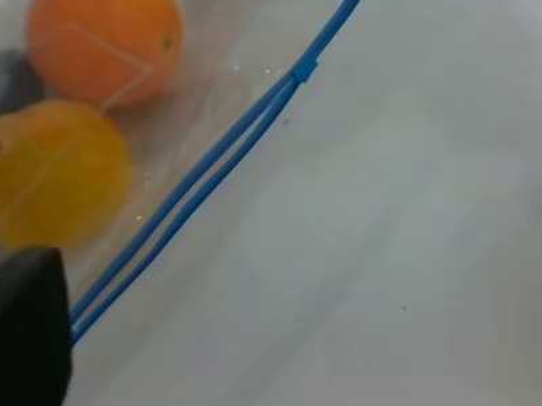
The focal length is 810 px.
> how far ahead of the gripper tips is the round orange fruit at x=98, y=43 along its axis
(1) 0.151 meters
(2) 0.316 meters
2
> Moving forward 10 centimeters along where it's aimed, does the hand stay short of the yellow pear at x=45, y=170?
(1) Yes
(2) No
1
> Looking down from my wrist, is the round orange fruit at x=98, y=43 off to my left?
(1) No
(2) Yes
2
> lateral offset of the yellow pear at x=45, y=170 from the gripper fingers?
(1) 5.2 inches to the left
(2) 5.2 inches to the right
1
